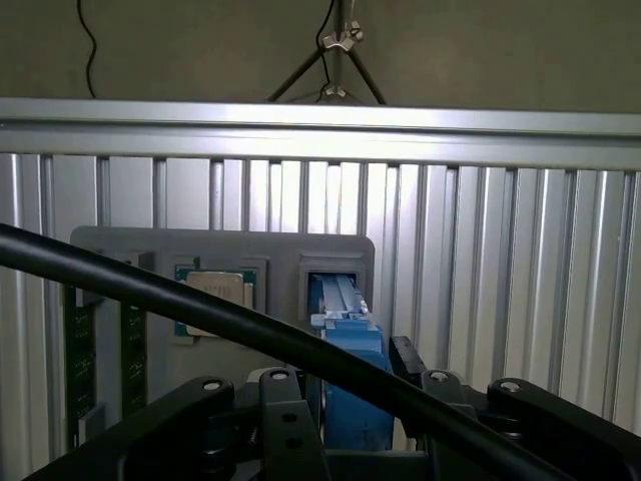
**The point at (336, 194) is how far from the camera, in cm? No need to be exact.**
Approximately 27 centimeters.

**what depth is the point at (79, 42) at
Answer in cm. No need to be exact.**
I'd estimate 109 centimeters.

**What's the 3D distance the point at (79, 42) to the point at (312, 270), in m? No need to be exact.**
Estimated: 1.24 meters.

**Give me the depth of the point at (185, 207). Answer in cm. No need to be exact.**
About 27 centimeters.

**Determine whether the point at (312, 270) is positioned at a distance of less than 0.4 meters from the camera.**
yes

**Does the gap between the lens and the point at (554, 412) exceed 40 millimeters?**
yes

